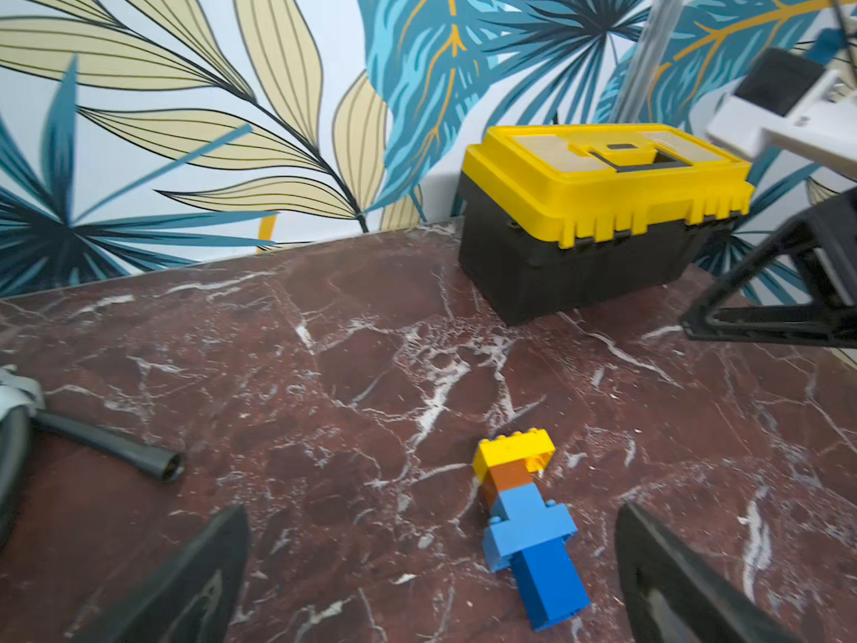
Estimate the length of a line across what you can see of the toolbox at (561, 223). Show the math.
Physical size ≈ 34.7 cm
Endpoints: (463, 227), (736, 218)
Size in the image = √((736 − 463)² + (227 − 218)²) = 273 px
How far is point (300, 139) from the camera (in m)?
0.489
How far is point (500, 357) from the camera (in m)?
0.433
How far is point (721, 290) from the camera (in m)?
0.220
